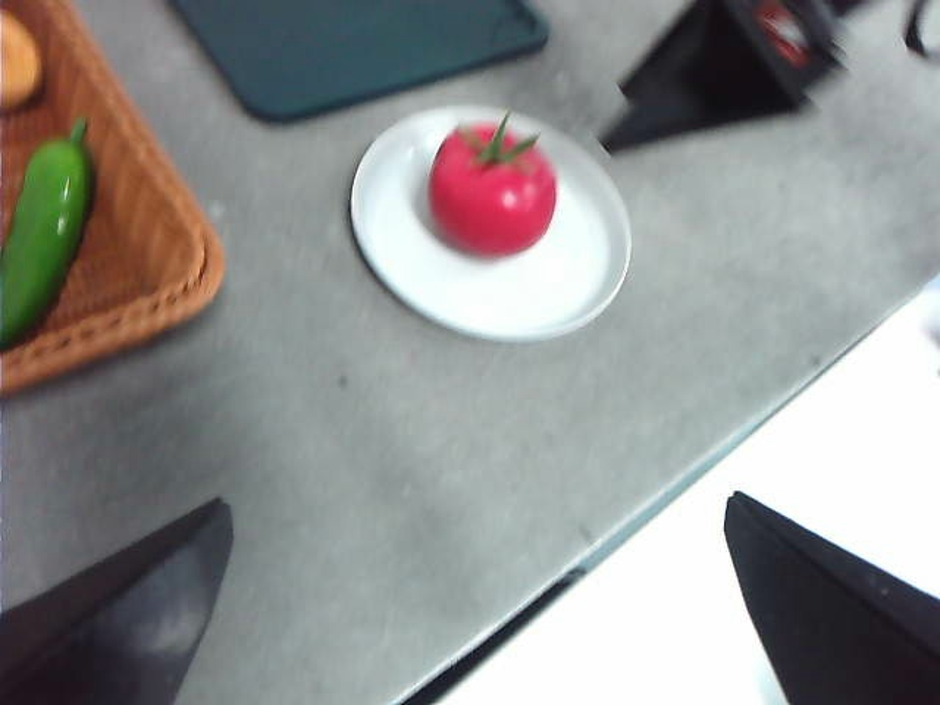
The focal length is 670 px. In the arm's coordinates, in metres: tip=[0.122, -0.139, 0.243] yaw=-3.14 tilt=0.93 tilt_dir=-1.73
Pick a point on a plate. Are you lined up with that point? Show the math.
Plate: pixel (533, 294)
Going straight down, the gripper lands at: (383, 668)
Gap right in the picture ≈ 0.079 m
Gap up in the picture ≈ 0.218 m
Picture right, in the arm's axes = (cos(yaw), sin(yaw)) = (cos(-3.14), sin(-3.14)) = (-1.000, -0.002)
Picture up, in the arm's axes = (-sin(yaw), cos(yaw)) = (0.002, -1.000)
Move = gap right · picture right + gap up · picture up = 0.079 · (-1.000, -0.002) + 0.218 · (0.002, -1.000) = (-0.079, -0.218) m
New position = tip + move = (0.122, -0.139) + (-0.079, -0.218) = (0.043, -0.357) m
Distance to move = √((-0.079)² + (-0.218)²) = 0.232 m
Lined up (within 0.02 m)? 0.232 ≥ 0.02, so no
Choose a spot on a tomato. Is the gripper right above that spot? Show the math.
Tomato: pixel (491, 184)
Going straight down, the gripper lands at: (383, 668)
Gap right in the picture ≈ 0.037 m
Gap up in the picture ≈ 0.247 m
Picture right, in the arm's axes = (cos(yaw), sin(yaw)) = (cos(-3.14), sin(-3.14)) = (-1.000, -0.002)
Picture up, in the arm's axes = (-sin(yaw), cos(yaw)) = (0.002, -1.000)
Move = gap right · picture right + gap up · picture up = 0.037 · (-1.000, -0.002) + 0.247 · (0.002, -1.000) = (-0.037, -0.247) m
New position = tip + move = (0.122, -0.139) + (-0.037, -0.247) = (0.085, -0.386) m
Distance to move = √((-0.037)² + (-0.247)²) = 0.250 m
Lined up (within 0.02 m)? 0.250 ≥ 0.02, so no
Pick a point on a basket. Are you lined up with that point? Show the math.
Basket: pixel (149, 268)
Going straight down, the gripper lands at: (383, 668)
Gap right in the picture ≈ -0.141 m
Gap up in the picture ≈ 0.186 m
Picture right, in the arm's axes = (cos(yaw), sin(yaw)) = (cos(-3.14), sin(-3.14)) = (-1.000, -0.002)
Picture up, in the arm's axes = (-sin(yaw), cos(yaw)) = (0.002, -1.000)
Move = gap right · picture right + gap up · picture up = -0.141 · (-1.000, -0.002) + 0.186 · (0.002, -1.000) = (0.141, -0.186) m
New position = tip + move = (0.122, -0.139) + (0.141, -0.186) = (0.263, -0.325) m
Distance to move = √(0.141² + (-0.186)²) = 0.233 m
Lined up (within 0.02 m)? 0.233 ≥ 0.02, so no
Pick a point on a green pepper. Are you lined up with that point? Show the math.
Green pepper: pixel (44, 238)
Going straight down, the gripper lands at: (383, 668)
Gap right in the picture ≈ -0.186 m
Gap up in the picture ≈ 0.185 m
Picture right, in the arm's axes = (cos(yaw), sin(yaw)) = (cos(-3.14), sin(-3.14)) = (-1.000, -0.002)
Picture up, in the arm's axes = (-sin(yaw), cos(yaw)) = (0.002, -1.000)
Move = gap right · picture right + gap up · picture up = -0.186 · (-1.000, -0.002) + 0.185 · (0.002, -1.000) = (0.186, -0.185) m
New position = tip + move = (0.122, -0.139) + (0.186, -0.185) = (0.308, -0.324) m
Distance to move = √(0.186² + (-0.185)²) = 0.262 m
Lined up (within 0.02 m)? 0.262 ≥ 0.02, so no
